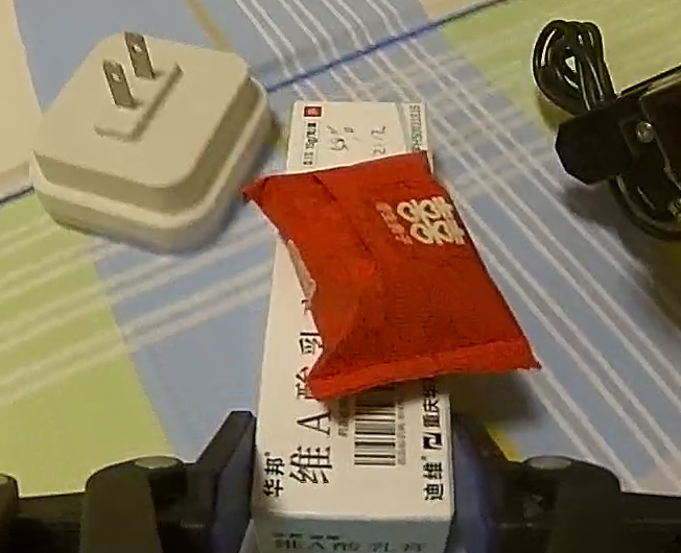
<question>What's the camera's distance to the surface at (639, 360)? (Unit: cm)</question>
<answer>About 19.5 cm from the camera.</answer>
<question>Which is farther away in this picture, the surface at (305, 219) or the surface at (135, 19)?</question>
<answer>Probably the surface at (135, 19).</answer>
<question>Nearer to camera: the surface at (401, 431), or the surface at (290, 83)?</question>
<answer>The surface at (401, 431), by the look of it.</answer>
